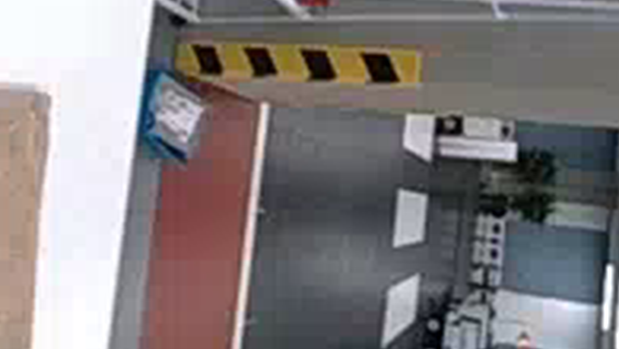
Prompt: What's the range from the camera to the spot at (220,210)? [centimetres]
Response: 282.3 centimetres

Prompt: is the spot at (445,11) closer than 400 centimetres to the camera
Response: yes

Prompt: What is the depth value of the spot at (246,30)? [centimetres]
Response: 215.2 centimetres

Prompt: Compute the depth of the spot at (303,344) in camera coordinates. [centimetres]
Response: 417.8 centimetres

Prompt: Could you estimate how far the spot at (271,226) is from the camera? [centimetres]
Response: 344.5 centimetres

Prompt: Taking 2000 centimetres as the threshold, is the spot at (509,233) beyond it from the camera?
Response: no

